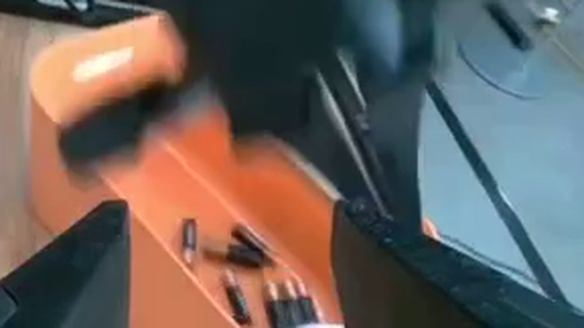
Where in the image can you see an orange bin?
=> (x=167, y=278)
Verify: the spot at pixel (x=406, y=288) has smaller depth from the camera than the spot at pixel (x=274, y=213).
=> Yes.
